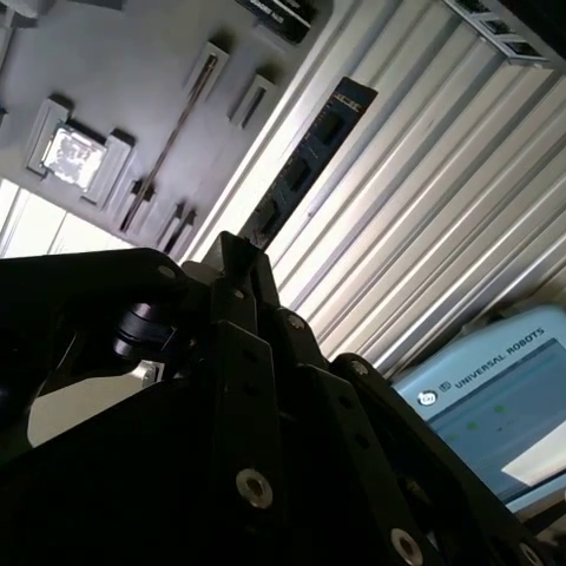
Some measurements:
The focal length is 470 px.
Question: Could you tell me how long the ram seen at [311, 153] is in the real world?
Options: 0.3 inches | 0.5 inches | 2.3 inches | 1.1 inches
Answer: 2.3 inches

